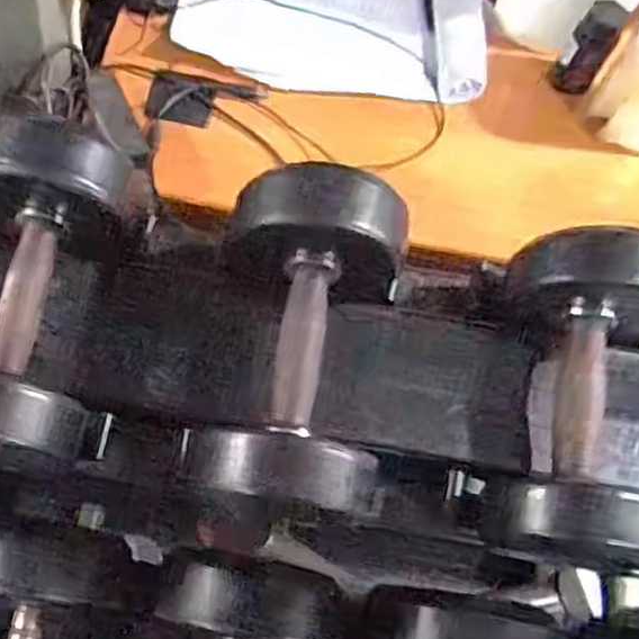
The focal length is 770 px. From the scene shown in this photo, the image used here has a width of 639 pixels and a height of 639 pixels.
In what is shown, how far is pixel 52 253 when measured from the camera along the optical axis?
1.901ft

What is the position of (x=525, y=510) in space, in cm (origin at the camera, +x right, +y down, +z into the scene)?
(14.3, 13.8, 57.5)

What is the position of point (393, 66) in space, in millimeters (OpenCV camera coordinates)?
(71, -270, 928)

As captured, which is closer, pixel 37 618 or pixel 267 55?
pixel 37 618

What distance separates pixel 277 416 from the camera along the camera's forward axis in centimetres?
56.9

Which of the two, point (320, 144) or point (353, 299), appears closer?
point (353, 299)

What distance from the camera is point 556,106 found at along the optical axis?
95.6 cm

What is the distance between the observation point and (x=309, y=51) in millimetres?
933

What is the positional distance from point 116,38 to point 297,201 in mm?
433

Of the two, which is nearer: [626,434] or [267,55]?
[626,434]

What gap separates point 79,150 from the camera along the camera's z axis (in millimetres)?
577

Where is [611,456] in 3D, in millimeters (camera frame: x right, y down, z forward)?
(224, 112, 654)

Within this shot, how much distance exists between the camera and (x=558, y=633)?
0.71m

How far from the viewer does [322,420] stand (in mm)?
675

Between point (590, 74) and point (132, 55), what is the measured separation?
1.623 feet

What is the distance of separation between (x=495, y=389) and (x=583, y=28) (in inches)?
17.94

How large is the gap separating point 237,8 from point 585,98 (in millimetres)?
396

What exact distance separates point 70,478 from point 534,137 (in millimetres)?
603

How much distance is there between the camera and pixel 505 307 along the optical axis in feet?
2.15

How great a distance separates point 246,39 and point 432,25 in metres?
0.21

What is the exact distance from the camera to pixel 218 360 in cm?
63.0
